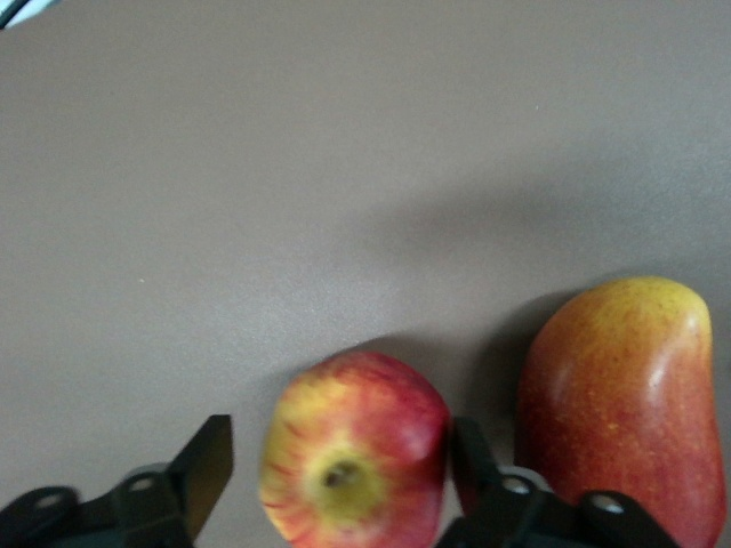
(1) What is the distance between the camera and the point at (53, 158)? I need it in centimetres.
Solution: The point at (53, 158) lies at roughly 22.4 centimetres from the camera.
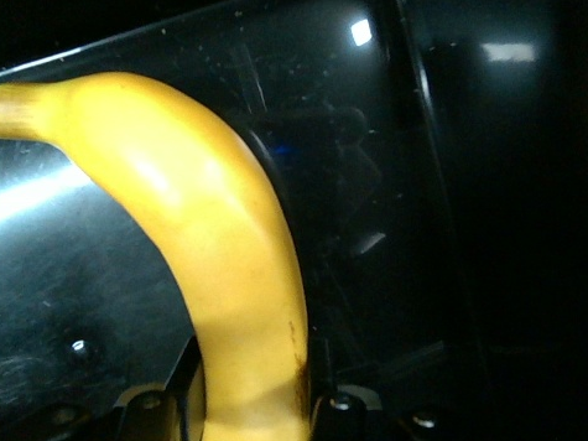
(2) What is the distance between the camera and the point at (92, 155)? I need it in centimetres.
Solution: The point at (92, 155) lies at roughly 13.0 centimetres from the camera.
